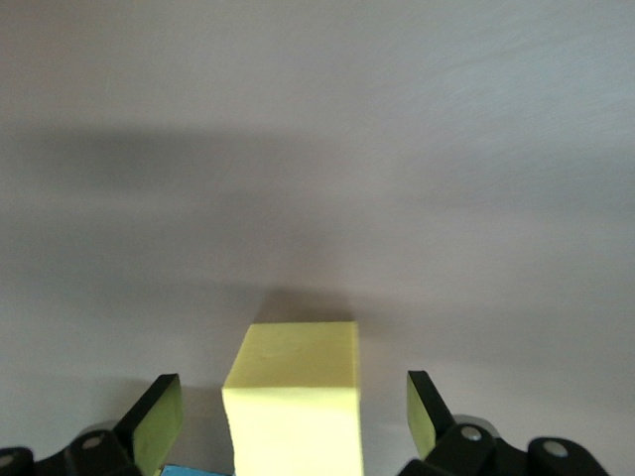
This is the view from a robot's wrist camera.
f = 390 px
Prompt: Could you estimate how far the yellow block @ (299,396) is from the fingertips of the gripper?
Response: 0.8 centimeters.

